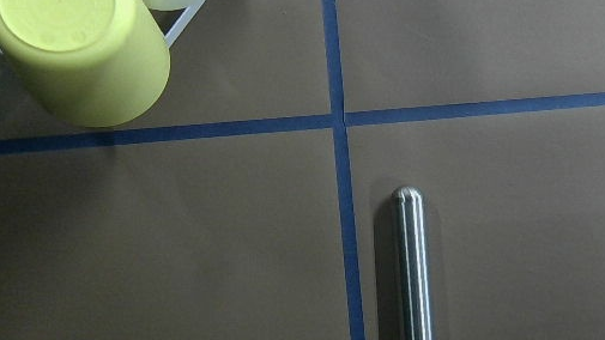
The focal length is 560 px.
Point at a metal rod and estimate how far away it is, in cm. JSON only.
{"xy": [407, 199], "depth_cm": 37.5}
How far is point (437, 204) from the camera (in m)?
0.392
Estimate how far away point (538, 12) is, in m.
0.406
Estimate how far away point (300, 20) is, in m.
0.392
